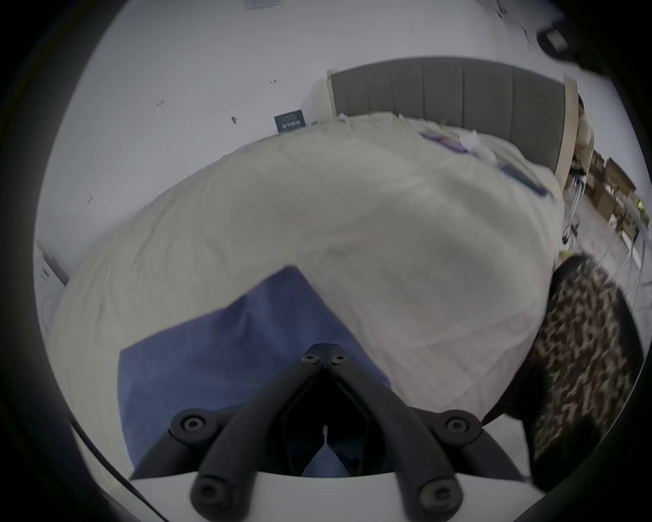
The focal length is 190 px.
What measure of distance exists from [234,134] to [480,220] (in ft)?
3.71

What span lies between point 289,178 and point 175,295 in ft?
0.95

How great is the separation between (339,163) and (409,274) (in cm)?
29.8

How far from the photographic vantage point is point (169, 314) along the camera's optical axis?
0.17 m

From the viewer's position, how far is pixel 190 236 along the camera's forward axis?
27.8 cm

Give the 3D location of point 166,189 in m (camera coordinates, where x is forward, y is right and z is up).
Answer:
(0.761, -0.874, 0.392)

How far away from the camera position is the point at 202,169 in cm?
76.0

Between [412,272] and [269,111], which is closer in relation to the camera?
[412,272]

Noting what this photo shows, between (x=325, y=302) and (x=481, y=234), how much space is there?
210 millimetres

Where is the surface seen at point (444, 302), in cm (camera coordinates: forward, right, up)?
(14.8, 10.4, -3.6)

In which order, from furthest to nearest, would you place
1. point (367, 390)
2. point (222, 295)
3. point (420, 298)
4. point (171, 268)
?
point (171, 268) → point (222, 295) → point (420, 298) → point (367, 390)

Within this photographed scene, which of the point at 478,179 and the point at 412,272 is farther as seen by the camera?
the point at 478,179

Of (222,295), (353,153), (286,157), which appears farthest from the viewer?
(286,157)

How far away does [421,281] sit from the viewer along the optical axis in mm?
166

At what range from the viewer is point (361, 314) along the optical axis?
0.508ft

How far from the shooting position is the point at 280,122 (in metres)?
0.91

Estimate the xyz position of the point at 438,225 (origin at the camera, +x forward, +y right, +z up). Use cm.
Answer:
(21.2, 14.0, 4.5)

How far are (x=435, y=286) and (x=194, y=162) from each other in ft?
3.81

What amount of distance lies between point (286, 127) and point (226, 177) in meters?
0.73

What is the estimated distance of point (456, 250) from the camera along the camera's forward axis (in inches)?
7.16

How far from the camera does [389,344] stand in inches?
5.29

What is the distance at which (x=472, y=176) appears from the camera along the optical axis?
11.30 inches

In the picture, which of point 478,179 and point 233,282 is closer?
point 233,282
